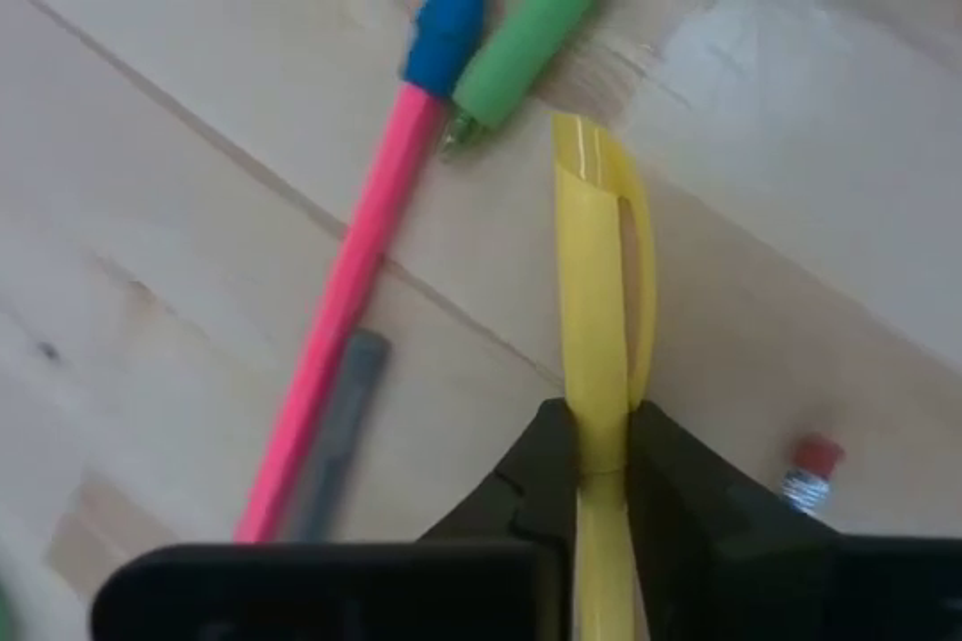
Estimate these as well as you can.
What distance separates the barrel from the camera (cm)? The scene depth at the barrel is 10.1 cm.
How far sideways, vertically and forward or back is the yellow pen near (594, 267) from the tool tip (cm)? Expressed in the hand's own frame, the displacement to the yellow pen is 0.1 cm left, 3.0 cm up and 0.2 cm forward.
